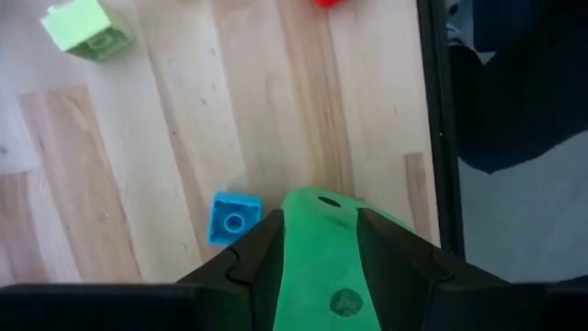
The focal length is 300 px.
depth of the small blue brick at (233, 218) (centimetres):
19.7
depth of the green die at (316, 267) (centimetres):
15.0
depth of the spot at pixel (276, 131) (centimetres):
21.2
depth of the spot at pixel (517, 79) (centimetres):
22.4
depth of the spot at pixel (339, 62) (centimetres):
20.9
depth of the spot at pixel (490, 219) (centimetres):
24.2
